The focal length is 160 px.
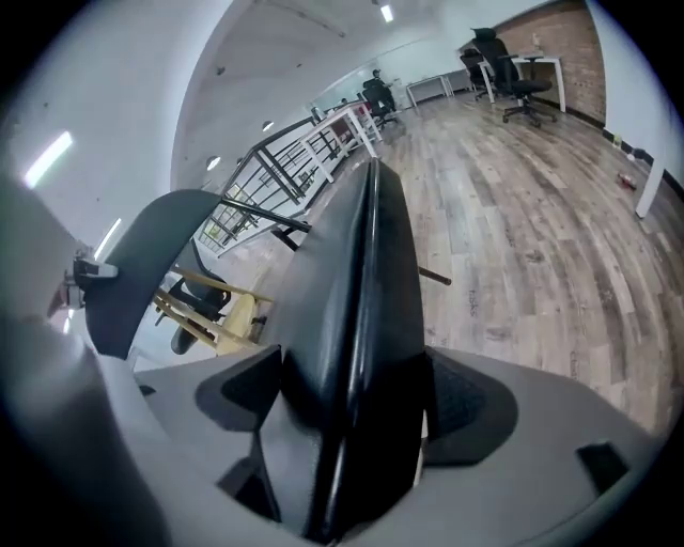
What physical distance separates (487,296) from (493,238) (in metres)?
0.29

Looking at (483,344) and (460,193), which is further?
(460,193)

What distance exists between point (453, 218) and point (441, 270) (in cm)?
34.5

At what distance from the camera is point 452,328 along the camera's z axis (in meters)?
0.50

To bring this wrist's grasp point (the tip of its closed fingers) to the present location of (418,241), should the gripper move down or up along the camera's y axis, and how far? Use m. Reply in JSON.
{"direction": "up", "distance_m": 0.206}

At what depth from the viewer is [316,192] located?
225.0cm

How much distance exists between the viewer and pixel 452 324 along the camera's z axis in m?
0.51

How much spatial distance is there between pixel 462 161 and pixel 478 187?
1.420 feet

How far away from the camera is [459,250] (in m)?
0.64

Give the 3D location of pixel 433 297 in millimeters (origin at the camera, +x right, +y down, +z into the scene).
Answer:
(366, 108, 604)

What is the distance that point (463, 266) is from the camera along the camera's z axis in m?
0.60

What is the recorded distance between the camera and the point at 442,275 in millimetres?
631

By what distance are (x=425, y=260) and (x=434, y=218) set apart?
298 millimetres

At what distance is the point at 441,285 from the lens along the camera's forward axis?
2.002 ft

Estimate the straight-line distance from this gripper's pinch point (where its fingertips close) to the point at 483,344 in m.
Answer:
0.59

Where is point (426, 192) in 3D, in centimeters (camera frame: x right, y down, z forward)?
(58.2, -54.4, 99.0)

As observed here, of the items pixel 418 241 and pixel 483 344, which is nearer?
pixel 483 344

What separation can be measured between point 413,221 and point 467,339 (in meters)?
0.70

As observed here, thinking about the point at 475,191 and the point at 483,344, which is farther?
the point at 475,191

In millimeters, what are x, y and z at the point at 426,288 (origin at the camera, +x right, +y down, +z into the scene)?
(355, 77, 640)

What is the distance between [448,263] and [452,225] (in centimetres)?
24.1

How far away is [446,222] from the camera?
766mm

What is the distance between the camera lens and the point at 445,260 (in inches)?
26.05

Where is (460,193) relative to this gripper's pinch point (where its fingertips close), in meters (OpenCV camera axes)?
(0.726, -0.528, 0.708)
